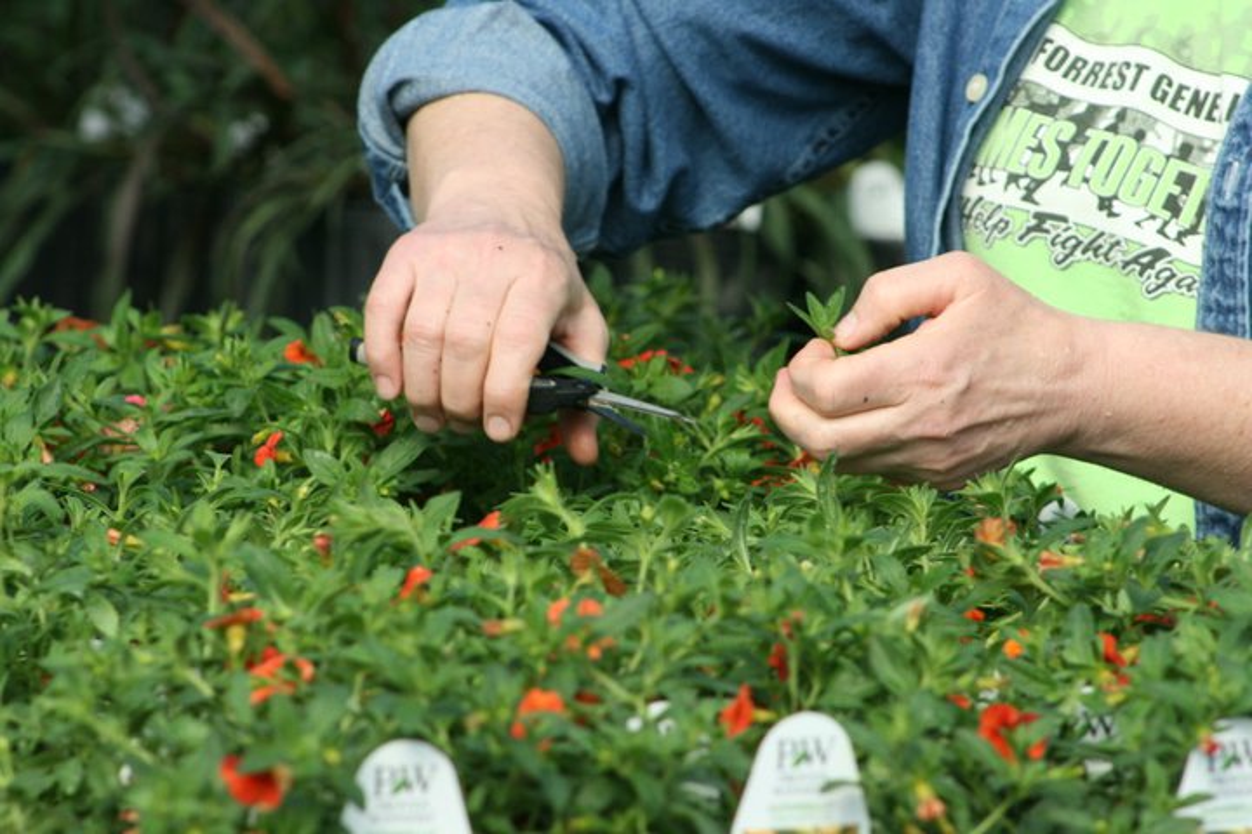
The overall length of the pruning shears works out to 0.16 m.
Seen from the camera, the pruning shears lies at a depth of 1.28 m.
